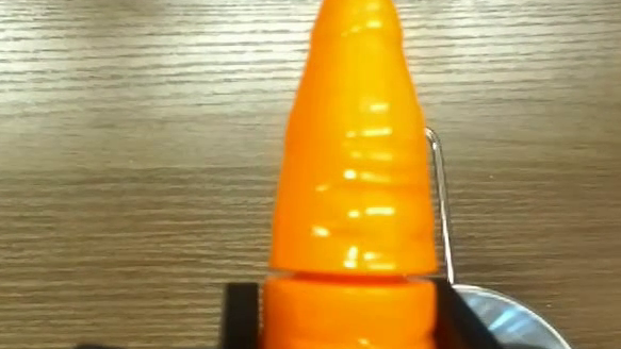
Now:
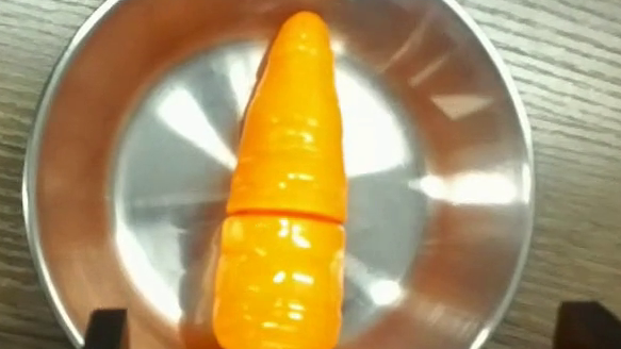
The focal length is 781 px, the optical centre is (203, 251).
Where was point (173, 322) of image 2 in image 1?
out of view
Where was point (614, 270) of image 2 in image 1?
out of view
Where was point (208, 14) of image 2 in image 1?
out of view
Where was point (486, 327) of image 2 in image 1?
out of view
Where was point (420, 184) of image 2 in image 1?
out of view
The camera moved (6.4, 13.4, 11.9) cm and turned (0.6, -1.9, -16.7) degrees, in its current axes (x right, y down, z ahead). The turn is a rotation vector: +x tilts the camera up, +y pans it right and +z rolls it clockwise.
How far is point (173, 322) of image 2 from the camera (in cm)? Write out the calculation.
Same point in image 1: out of view, so can't triangulate
Depth ≈ 23.1 cm
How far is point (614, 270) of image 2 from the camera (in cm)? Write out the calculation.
Same point in image 1: out of view, so can't triangulate
Depth ≈ 25.0 cm
